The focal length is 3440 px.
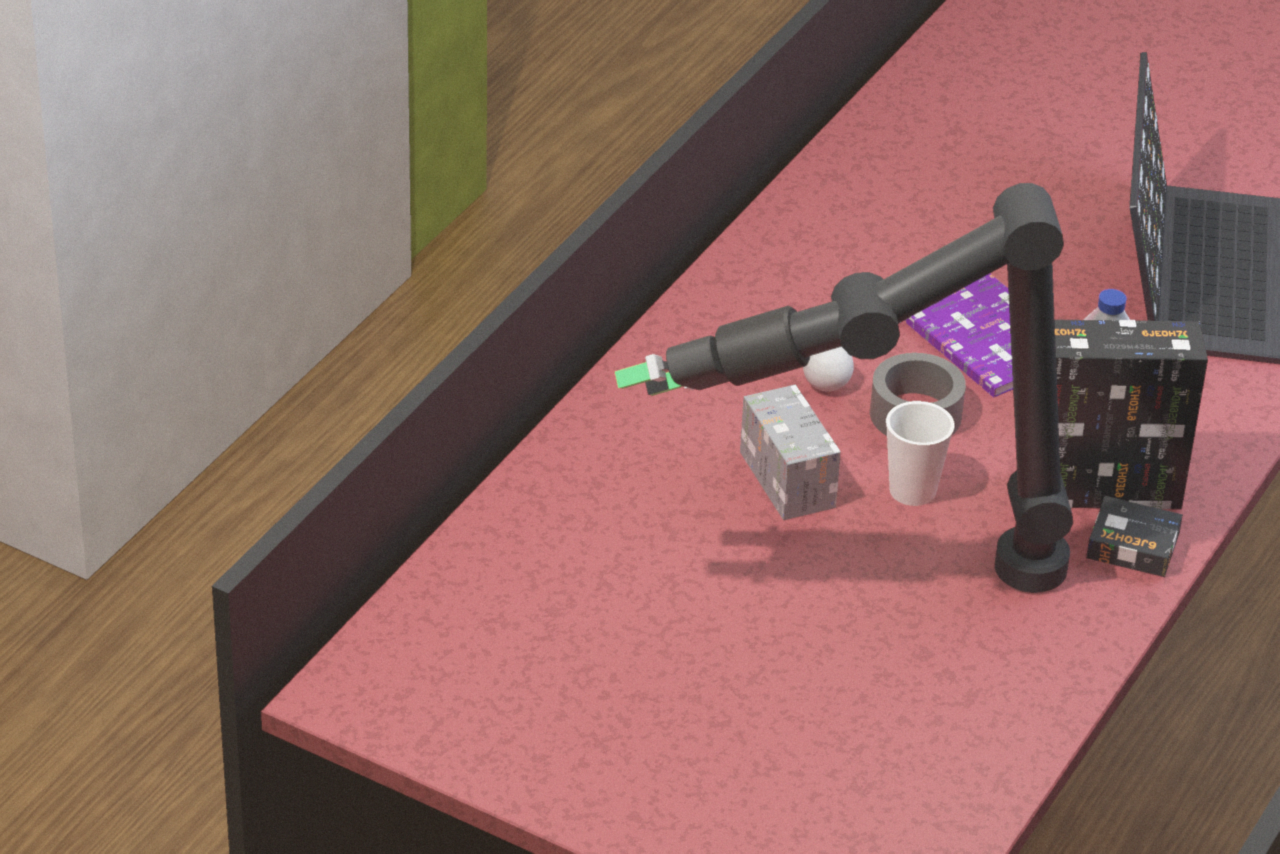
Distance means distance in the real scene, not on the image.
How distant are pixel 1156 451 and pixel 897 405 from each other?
29.2 centimetres

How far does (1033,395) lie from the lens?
136.24 inches

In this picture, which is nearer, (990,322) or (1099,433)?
(1099,433)

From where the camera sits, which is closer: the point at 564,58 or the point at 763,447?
the point at 763,447

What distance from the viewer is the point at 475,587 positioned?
359.8 cm

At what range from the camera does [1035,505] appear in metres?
3.543

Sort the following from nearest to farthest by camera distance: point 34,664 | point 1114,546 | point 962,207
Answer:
point 1114,546 < point 962,207 < point 34,664

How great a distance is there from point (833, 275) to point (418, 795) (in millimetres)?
950

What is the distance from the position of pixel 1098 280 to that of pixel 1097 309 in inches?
10.38

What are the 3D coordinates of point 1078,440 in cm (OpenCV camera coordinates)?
(46.7, 1.4, 366.3)

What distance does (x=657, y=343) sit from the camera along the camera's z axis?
12.873 feet

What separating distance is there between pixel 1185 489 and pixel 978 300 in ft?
1.305

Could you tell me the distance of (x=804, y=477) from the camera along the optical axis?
144.29 inches

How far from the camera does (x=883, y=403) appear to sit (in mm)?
3788

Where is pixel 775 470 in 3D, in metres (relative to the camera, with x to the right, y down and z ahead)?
(0.145, 0.047, 3.683)

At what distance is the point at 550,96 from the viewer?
585.8cm

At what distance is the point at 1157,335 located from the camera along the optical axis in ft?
11.890
